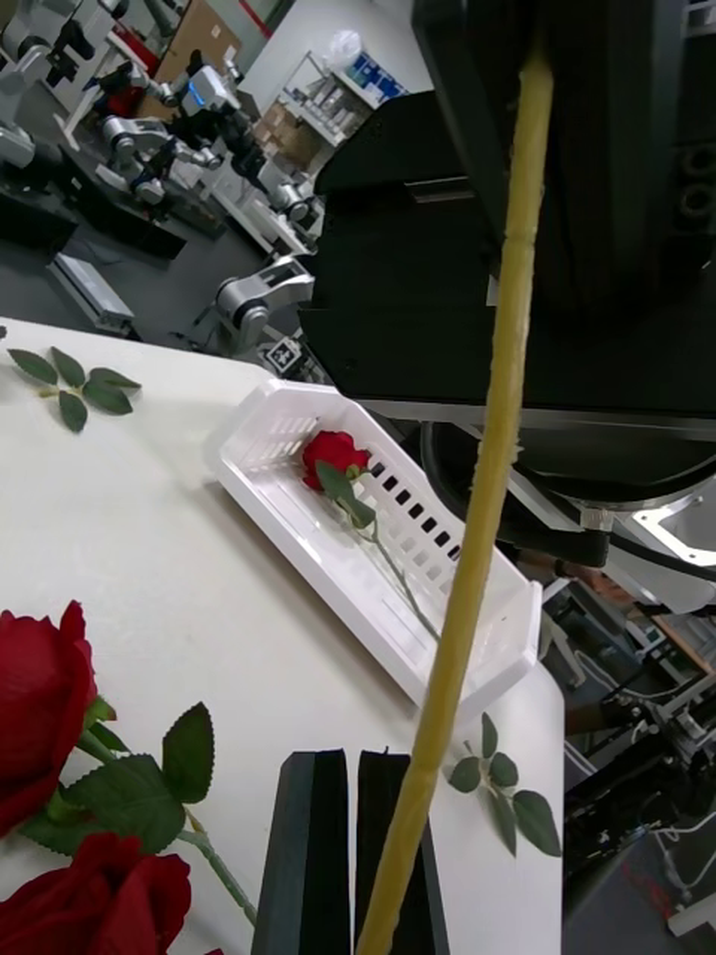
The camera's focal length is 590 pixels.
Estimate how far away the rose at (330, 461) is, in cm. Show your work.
Actual span ≈ 8.1 cm
Edges: (303, 461), (367, 461)
Span in the image = 367 - 303 = 64 px
Depth = focal length · actual span / span in the image = 590 · 8.1 / 64 = 74.7 cm
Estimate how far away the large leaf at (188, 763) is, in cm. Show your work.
Actual span ≈ 4.3 cm
Edges: (188, 711), (188, 803)
Span in the image = 803 - 711 = 92 px
Depth = focal length · actual span / span in the image = 590 · 4.3 / 92 = 27.6 cm
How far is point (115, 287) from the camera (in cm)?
294.2
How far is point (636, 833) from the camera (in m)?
0.836
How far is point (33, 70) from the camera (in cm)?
214.1
